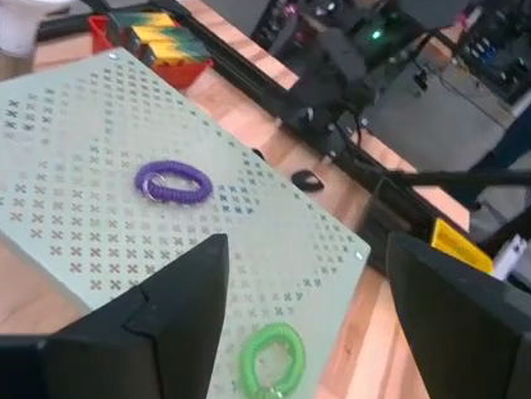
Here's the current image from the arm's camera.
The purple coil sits 21.9 centimeters from the gripper's fingertips.
